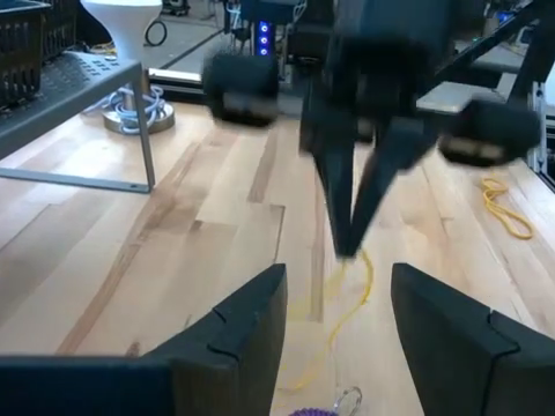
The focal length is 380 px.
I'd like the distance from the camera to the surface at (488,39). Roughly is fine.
Approximately 566 mm.
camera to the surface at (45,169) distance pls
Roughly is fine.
Approximately 448 mm.
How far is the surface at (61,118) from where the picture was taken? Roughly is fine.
Approximately 256 mm.
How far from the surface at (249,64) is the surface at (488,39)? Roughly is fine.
Approximately 544 mm.
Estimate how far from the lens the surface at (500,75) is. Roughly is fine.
Approximately 884 mm.
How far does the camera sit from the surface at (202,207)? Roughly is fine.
Approximately 402 mm.
